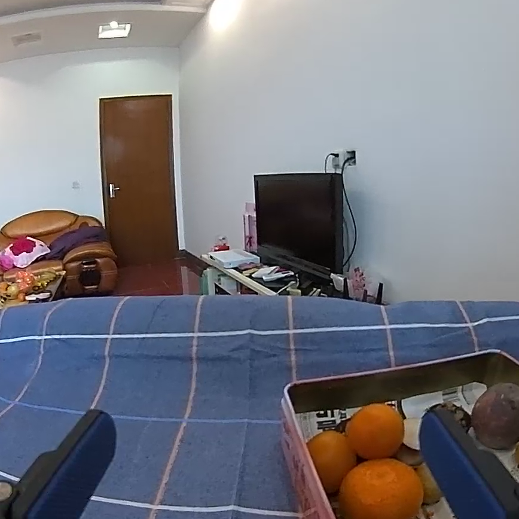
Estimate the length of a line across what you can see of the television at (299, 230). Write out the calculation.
Real size: about 48.2 cm
Edges: (298, 173), (300, 270)
Size in the image = sqrt((300 - 298)^2 + (270 - 173)^2) = 97 px
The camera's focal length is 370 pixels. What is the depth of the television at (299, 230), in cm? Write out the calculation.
Distance = focal length * real size / size in the image = 370 * 48.2 / 97 = 183.9 cm
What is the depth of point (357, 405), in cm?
27.4
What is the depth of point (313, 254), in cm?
173.5
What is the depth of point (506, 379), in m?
0.267
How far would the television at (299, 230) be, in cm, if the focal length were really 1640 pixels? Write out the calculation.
Distance = focal length * real size / size in the image = 1640 * 48.2 / 97 = 814.9 cm
